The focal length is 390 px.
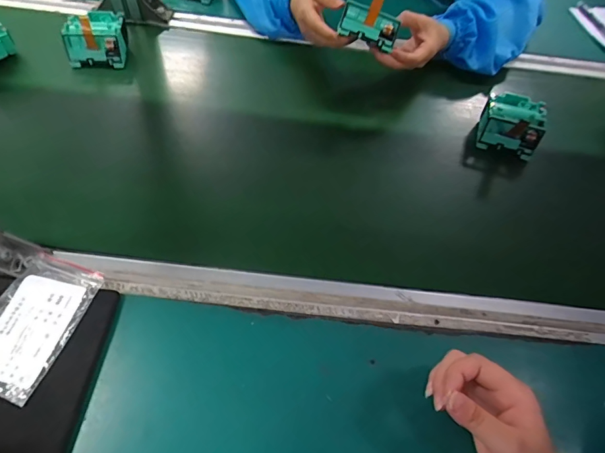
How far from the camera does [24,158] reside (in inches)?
18.33

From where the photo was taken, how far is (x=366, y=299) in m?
0.39

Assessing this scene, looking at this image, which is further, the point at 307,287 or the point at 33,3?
the point at 33,3

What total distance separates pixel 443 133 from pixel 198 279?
0.37 m

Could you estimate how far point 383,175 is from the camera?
51.7cm

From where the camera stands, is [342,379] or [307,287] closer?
[342,379]

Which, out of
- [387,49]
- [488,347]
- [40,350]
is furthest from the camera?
[387,49]

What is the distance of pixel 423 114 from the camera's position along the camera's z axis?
538mm

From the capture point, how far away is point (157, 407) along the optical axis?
32.6cm

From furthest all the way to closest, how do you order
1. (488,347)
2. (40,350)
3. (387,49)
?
(387,49) → (488,347) → (40,350)

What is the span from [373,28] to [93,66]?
392 millimetres

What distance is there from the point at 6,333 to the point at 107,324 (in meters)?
0.08

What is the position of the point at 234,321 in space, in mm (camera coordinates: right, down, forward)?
(-63, 89, 367)

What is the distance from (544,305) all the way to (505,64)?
389 mm

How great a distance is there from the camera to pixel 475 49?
1.867 ft

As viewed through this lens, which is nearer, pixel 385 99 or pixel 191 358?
pixel 191 358

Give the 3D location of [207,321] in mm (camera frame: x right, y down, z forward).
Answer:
(-89, 89, 366)

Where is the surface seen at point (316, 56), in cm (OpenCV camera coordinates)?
(2.1, -26.3, 60.3)

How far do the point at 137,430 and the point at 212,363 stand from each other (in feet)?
0.25

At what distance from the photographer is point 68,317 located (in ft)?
1.14

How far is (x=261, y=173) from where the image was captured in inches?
23.65

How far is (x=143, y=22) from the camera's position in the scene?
61.7 centimetres

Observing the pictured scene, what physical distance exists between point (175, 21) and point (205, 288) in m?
0.47
